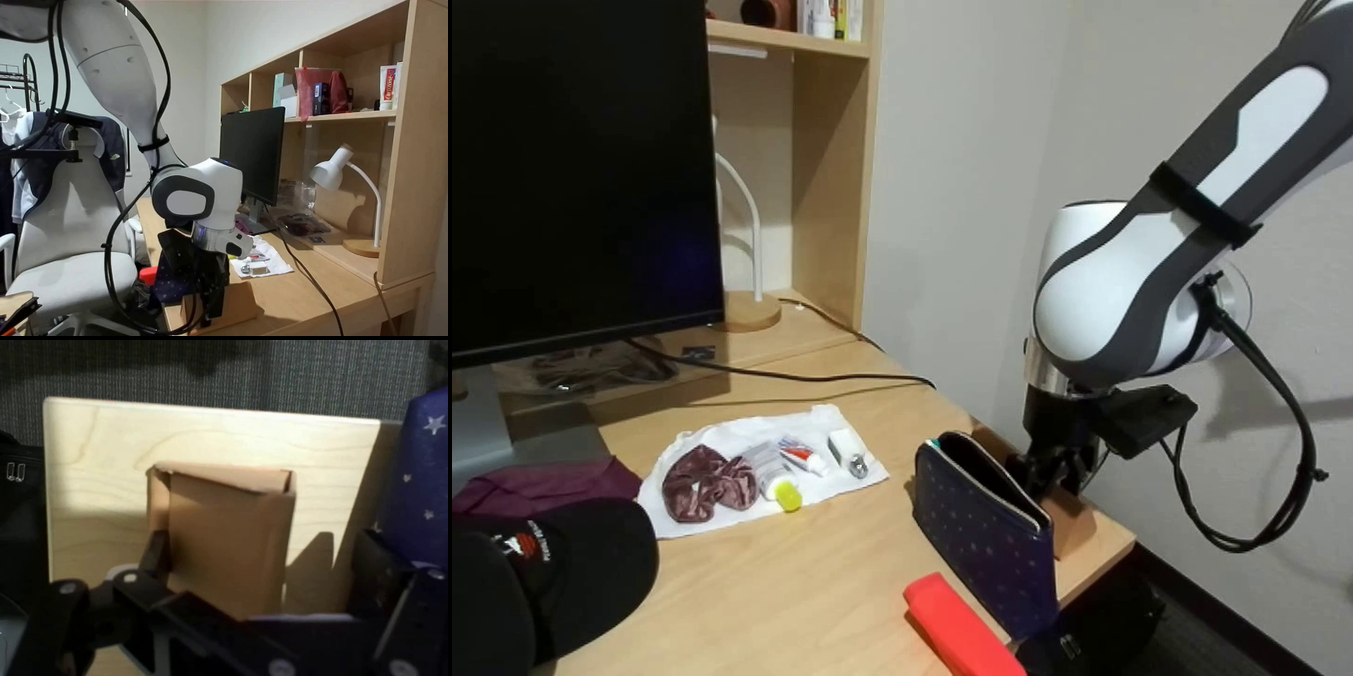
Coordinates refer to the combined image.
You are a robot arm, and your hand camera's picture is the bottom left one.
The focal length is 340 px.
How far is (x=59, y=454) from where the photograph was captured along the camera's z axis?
0.15 metres

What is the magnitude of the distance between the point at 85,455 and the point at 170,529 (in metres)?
0.05

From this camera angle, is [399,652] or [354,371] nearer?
[399,652]

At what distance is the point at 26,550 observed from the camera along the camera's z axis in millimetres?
655

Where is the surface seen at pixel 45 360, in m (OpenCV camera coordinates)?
(-0.435, -0.360, 0.807)

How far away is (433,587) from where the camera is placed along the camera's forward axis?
0.12 metres

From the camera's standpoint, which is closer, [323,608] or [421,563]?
[421,563]

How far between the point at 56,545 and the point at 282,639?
0.12m

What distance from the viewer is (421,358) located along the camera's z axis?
0.95 metres

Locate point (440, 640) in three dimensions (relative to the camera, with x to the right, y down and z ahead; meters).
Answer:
(0.050, 0.031, 0.084)

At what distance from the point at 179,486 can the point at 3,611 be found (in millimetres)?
738

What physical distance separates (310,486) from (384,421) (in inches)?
1.80

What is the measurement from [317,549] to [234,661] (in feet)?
0.39

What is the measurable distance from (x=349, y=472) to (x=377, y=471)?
0.01 meters

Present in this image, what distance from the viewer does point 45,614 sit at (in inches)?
3.58

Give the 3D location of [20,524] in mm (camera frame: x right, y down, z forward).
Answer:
(-402, 32, 646)

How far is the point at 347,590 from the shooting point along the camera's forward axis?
19.1 cm

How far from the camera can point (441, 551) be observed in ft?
0.42

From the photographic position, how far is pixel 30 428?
0.83 meters

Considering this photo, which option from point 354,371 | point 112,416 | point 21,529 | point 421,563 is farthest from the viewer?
point 354,371

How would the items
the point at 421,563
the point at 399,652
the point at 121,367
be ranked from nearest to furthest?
the point at 399,652 < the point at 421,563 < the point at 121,367

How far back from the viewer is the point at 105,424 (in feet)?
0.50

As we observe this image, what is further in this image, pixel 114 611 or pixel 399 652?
pixel 114 611
